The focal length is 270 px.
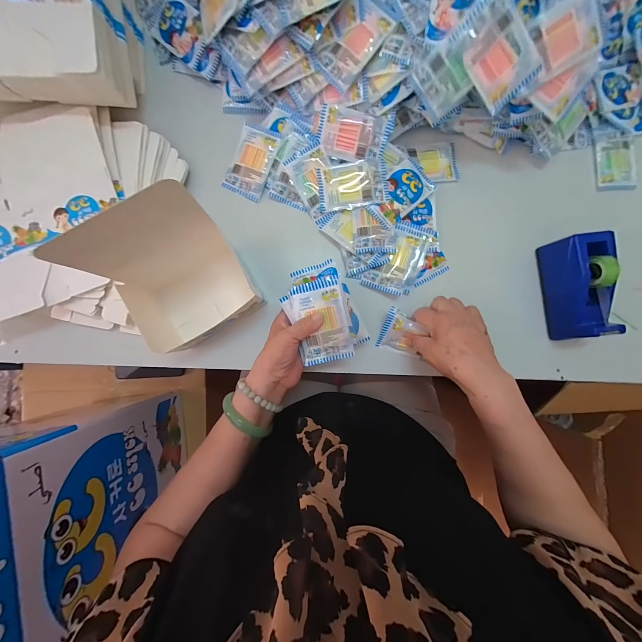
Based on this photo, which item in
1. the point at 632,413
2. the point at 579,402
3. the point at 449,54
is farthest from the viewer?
the point at 579,402

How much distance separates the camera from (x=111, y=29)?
350 millimetres

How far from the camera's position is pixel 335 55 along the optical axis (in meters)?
0.370

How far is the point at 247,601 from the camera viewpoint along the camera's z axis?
18.2 cm

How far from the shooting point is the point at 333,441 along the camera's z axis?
0.964 ft

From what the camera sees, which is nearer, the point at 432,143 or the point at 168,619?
the point at 168,619

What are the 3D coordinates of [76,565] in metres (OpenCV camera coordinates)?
(-0.306, 0.306, 0.340)

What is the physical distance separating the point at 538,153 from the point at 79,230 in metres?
0.615

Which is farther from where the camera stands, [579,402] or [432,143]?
[579,402]

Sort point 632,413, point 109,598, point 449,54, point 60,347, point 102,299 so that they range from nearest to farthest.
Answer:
point 109,598
point 449,54
point 102,299
point 60,347
point 632,413

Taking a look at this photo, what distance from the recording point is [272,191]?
0.418m

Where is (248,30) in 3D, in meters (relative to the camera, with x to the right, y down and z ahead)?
(-0.097, -0.389, 0.363)

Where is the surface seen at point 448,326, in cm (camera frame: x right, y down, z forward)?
(15.8, 0.7, 33.7)

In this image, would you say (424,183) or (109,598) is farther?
(424,183)

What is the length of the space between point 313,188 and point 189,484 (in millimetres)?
430

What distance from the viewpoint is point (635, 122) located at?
44.1cm

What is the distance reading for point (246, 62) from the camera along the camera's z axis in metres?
0.373

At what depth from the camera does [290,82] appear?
1.284 ft

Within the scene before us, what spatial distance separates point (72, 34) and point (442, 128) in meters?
0.505

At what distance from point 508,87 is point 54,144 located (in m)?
0.602

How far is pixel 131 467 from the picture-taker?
456 mm

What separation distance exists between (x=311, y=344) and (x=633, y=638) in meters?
0.345

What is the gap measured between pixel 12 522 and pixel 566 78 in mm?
806
